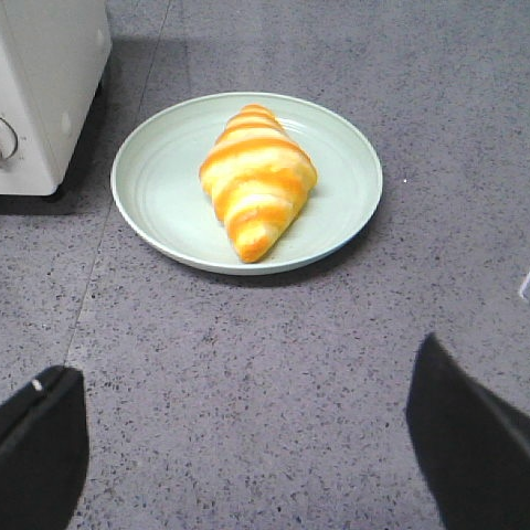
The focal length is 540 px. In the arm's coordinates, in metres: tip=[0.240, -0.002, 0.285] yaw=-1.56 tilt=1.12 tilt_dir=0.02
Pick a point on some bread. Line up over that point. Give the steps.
Bread: at (256, 176)
Spot straight below the gripper: below the image
Gap right in the image ~ 0.010 m
Gap up in the image ~ 0.232 m
Image right, in the arm's axes = (cos(yaw), sin(yaw)) = (cos(-1.56), sin(-1.56)) = (0.011, -1.000)
Image up, in the arm's axes = (-sin(yaw), cos(yaw)) = (1.000, 0.011)
Move = gap right * image right + gap up * image up = 0.010 * (0.011, -1.000) + 0.232 * (1.000, 0.011) = (0.232, -0.007) m
New position = tip + move = (0.240, -0.002) + (0.232, -0.007) = (0.472, -0.009) m
Distance to move = sqrt(0.232**2 + (-0.007)**2) = 0.232 m
Already lined up (within 0.02 m)? 0.232 >= 0.02, so no
